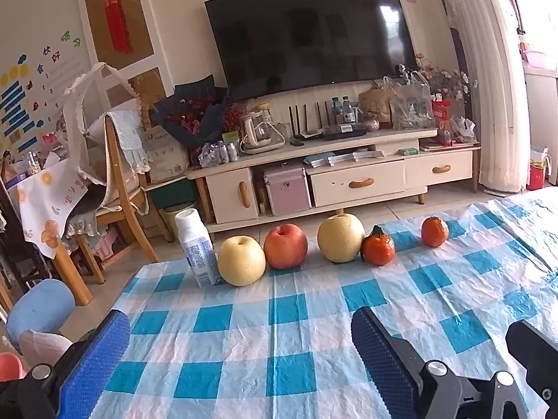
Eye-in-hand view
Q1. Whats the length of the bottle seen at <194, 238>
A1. 13.8 cm.

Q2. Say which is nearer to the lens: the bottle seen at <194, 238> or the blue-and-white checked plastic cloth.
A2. The blue-and-white checked plastic cloth.

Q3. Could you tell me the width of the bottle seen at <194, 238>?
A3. 4.7 cm.

